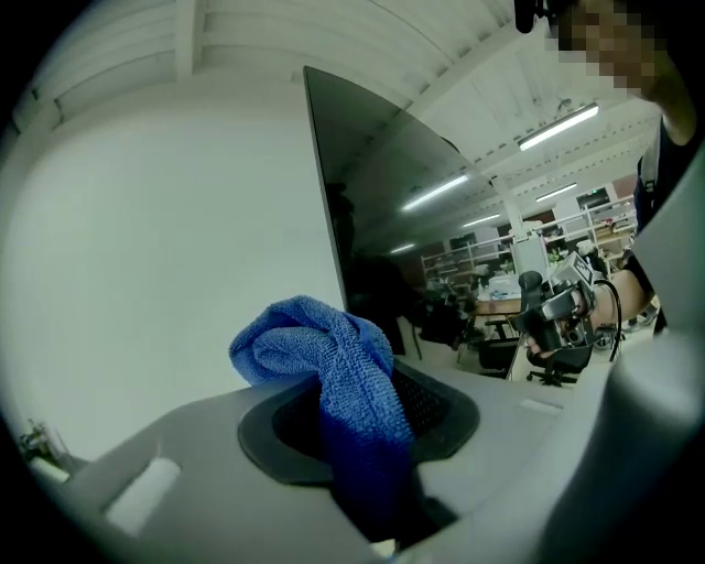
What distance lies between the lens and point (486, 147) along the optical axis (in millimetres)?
1619
